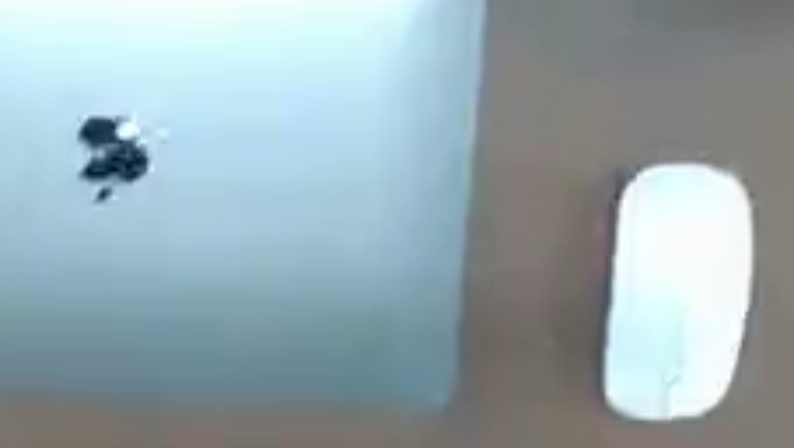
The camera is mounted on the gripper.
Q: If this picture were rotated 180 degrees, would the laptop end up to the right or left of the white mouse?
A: right
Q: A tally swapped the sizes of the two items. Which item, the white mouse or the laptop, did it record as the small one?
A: the laptop
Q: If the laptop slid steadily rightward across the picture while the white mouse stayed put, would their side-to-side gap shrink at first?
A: yes
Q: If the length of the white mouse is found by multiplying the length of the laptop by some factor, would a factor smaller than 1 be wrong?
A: no
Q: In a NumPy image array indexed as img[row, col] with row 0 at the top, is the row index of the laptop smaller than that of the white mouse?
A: yes
